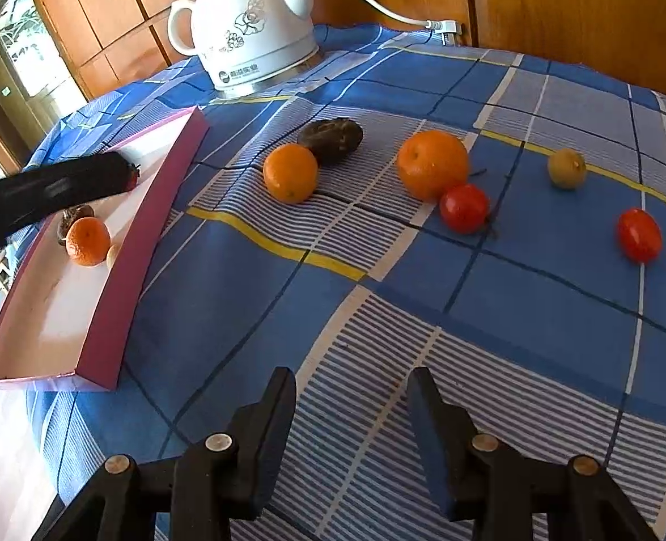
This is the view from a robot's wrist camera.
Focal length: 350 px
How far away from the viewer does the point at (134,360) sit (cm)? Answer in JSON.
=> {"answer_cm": 17.1}
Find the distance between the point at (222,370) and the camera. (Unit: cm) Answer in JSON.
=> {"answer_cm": 15.5}
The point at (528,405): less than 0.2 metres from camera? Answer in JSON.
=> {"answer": true}
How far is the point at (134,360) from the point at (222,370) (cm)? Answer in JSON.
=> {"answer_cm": 6.3}
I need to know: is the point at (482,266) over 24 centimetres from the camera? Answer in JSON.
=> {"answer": false}
